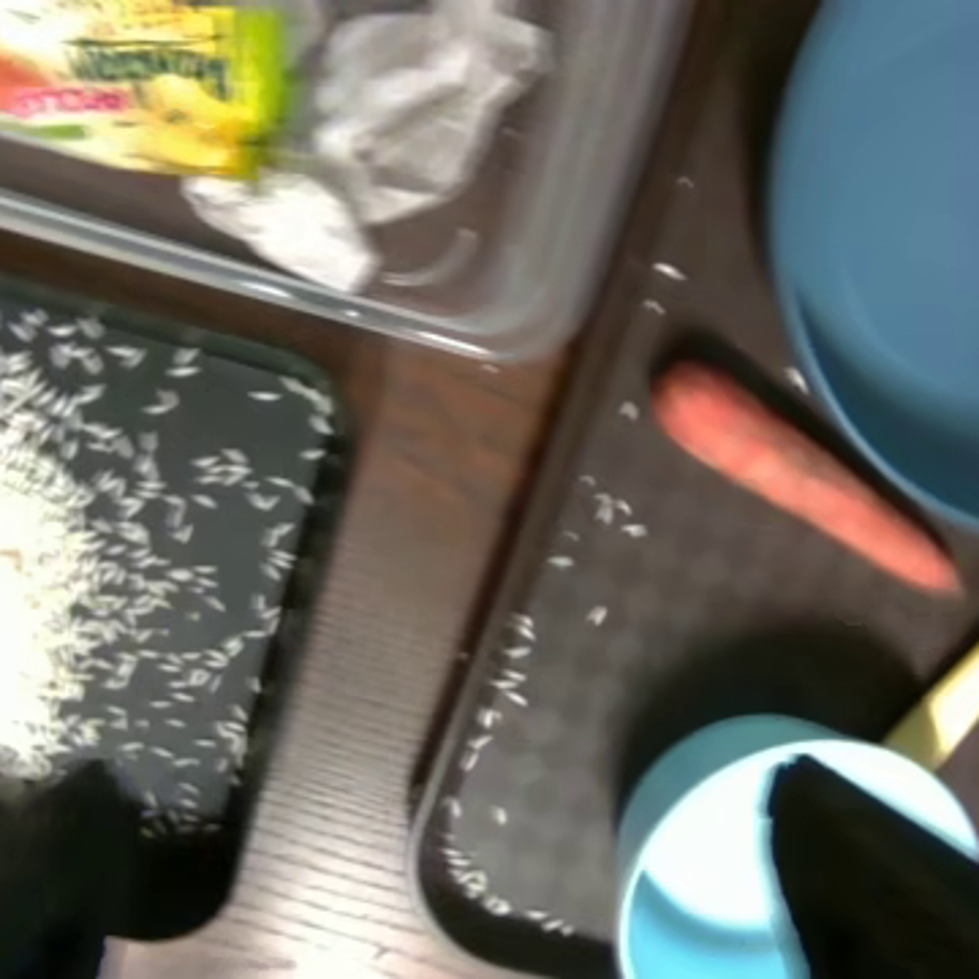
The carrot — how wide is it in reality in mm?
22 millimetres
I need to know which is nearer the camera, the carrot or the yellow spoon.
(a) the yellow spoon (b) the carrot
(b) the carrot
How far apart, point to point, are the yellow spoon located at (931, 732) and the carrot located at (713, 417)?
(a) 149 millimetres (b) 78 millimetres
(a) 149 millimetres
